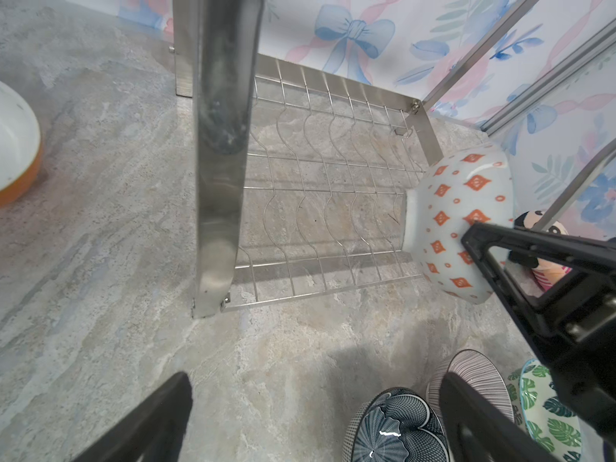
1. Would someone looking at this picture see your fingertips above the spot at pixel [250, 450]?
Yes
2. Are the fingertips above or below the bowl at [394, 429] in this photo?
Above
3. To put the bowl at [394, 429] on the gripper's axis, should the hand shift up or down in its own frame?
Down
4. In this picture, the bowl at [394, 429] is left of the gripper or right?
Right
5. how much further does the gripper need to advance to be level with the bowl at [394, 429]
99mm
